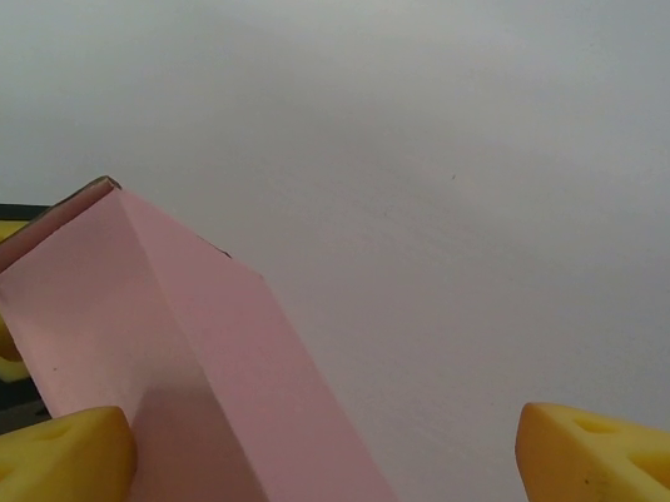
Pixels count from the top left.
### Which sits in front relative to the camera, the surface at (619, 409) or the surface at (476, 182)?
Should be the surface at (619, 409).

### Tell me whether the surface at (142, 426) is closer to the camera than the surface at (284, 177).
yes

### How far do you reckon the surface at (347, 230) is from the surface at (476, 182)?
It comes to 0.053 m.

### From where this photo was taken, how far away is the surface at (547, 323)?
0.170 m, roughly.

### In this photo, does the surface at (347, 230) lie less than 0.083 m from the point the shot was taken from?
no

